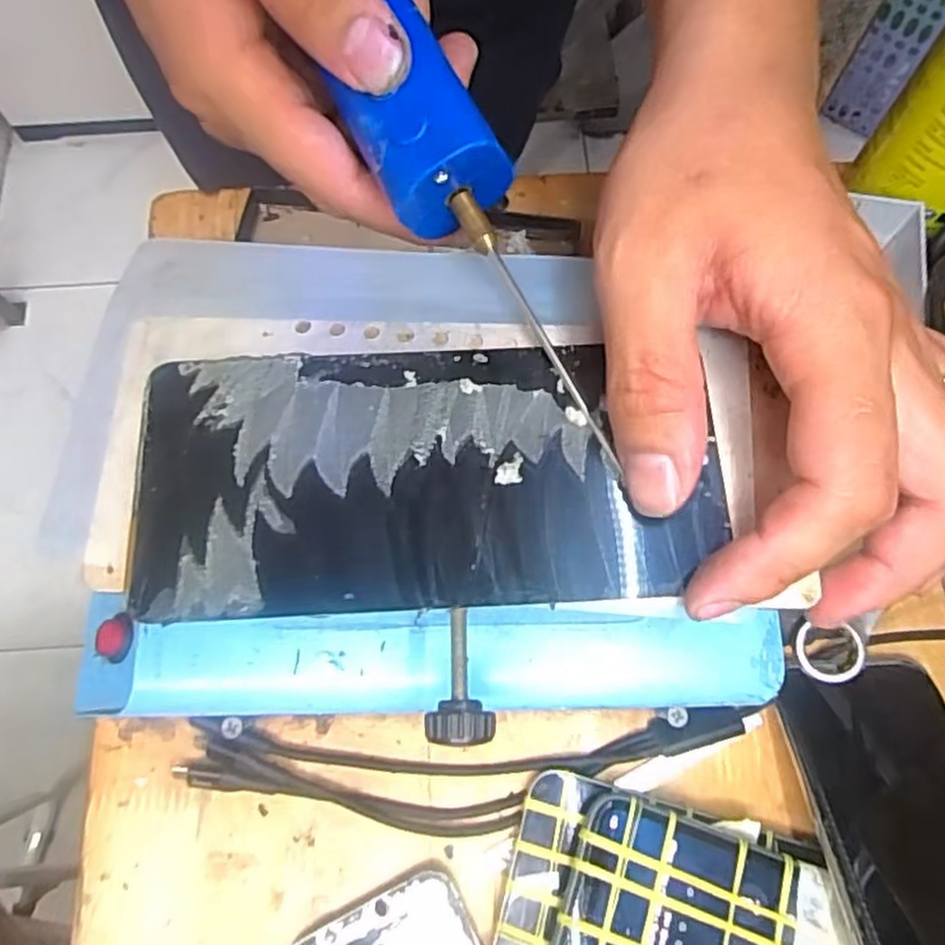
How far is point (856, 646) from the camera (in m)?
0.234
